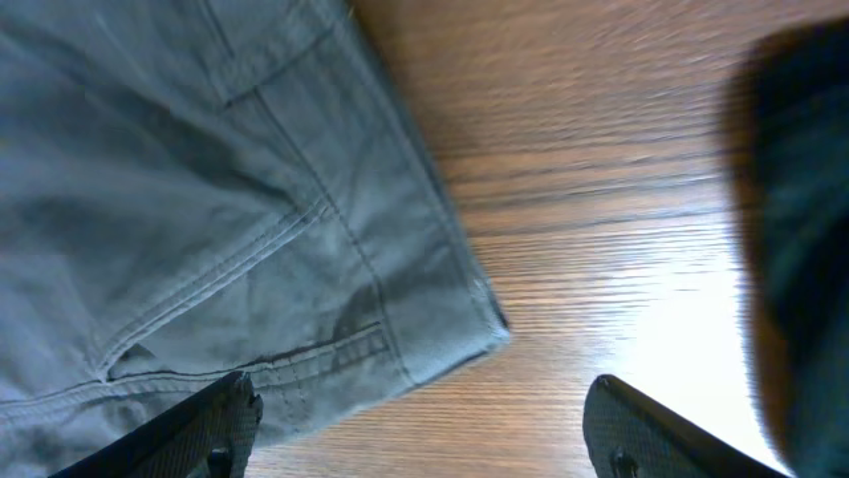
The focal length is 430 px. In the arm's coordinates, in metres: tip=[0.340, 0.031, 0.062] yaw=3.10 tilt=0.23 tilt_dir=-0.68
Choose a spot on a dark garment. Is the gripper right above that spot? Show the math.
Dark garment: pixel (803, 79)
Where the gripper would land: (448, 303)
Error right in the picture: about 0.095 m
Error up in the picture: about 0.069 m
Picture right, in the arm's axes = (cos(yaw), sin(yaw)) = (cos(3.10), sin(3.10)) = (-0.999, 0.042)
Picture up, in the arm's axes = (-sin(yaw), cos(yaw)) = (-0.042, -0.999)
Move = error right * picture right + error up * picture up = 0.095 * (-0.999, 0.042) + 0.069 * (-0.042, -0.999) = (-0.098, -0.065) m
Target = tip + move = (0.340, 0.031) + (-0.098, -0.065) = (0.242, -0.034) m
Distance to move = sqrt((-0.098)^2 + (-0.065)^2) = 0.118 m
Lined up (within 0.02 m)? 0.118 >= 0.02, so no
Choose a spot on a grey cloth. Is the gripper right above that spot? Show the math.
Grey cloth: pixel (231, 234)
Where the gripper would land: (448, 303)
Error right in the picture: about -0.080 m
Error up in the picture: about 0.017 m
Picture right, in the arm's axes = (cos(yaw), sin(yaw)) = (cos(3.10), sin(3.10)) = (-0.999, 0.042)
Picture up, in the arm's axes = (-sin(yaw), cos(yaw)) = (-0.042, -0.999)
Move = error right * picture right + error up * picture up = -0.080 * (-0.999, 0.042) + 0.017 * (-0.042, -0.999) = (0.079, -0.020) m
Target = tip + move = (0.340, 0.031) + (0.079, -0.020) = (0.419, 0.011) m
Distance to move = sqrt(0.079^2 + (-0.020)^2) = 0.081 m
Lined up (within 0.02 m)? 0.081 >= 0.02, so no
